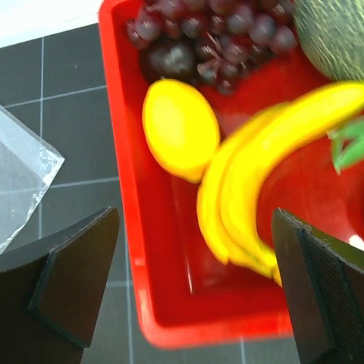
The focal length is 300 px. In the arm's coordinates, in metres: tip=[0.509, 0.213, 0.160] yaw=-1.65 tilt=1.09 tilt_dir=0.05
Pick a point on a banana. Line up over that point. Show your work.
Banana: pixel (258, 174)
Going straight down, the gripper lands at: (221, 225)
Error right in the picture ~ 0.029 m
Error up in the picture ~ 0.035 m
Picture right, in the arm's axes = (cos(yaw), sin(yaw)) = (cos(-1.65), sin(-1.65)) = (-0.079, -0.997)
Picture up, in the arm's axes = (-sin(yaw), cos(yaw)) = (0.997, -0.079)
Move = error right * picture right + error up * picture up = 0.029 * (-0.079, -0.997) + 0.035 * (0.997, -0.079) = (0.033, -0.032) m
New position = tip + move = (0.509, 0.213) + (0.033, -0.032) = (0.542, 0.181) m
Distance to move = sqrt(0.033**2 + (-0.032)**2) = 0.046 m
Lined up before moving (within 0.02 m)? 0.046 >= 0.02, so no
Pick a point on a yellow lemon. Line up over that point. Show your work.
Yellow lemon: pixel (179, 129)
Going straight down, the gripper lands at: (221, 225)
Error right in the picture ~ -0.032 m
Error up in the picture ~ 0.077 m
Picture right, in the arm's axes = (cos(yaw), sin(yaw)) = (cos(-1.65), sin(-1.65)) = (-0.079, -0.997)
Picture up, in the arm's axes = (-sin(yaw), cos(yaw)) = (0.997, -0.079)
Move = error right * picture right + error up * picture up = -0.032 * (-0.079, -0.997) + 0.077 * (0.997, -0.079) = (0.079, 0.026) m
New position = tip + move = (0.509, 0.213) + (0.079, 0.026) = (0.588, 0.239) m
Distance to move = sqrt(0.079**2 + 0.026**2) = 0.083 m
Lined up before moving (within 0.02 m)? 0.083 >= 0.02, so no
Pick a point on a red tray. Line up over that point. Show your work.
Red tray: pixel (118, 151)
Going straight down, the gripper lands at: (221, 225)
Error right in the picture ~ -0.077 m
Error up in the picture ~ 0.056 m
Picture right, in the arm's axes = (cos(yaw), sin(yaw)) = (cos(-1.65), sin(-1.65)) = (-0.079, -0.997)
Picture up, in the arm's axes = (-sin(yaw), cos(yaw)) = (0.997, -0.079)
Move = error right * picture right + error up * picture up = -0.077 * (-0.079, -0.997) + 0.056 * (0.997, -0.079) = (0.062, 0.072) m
New position = tip + move = (0.509, 0.213) + (0.062, 0.072) = (0.571, 0.285) m
Distance to move = sqrt(0.062**2 + 0.072**2) = 0.095 m
Lined up before moving (within 0.02 m)? 0.095 >= 0.02, so no
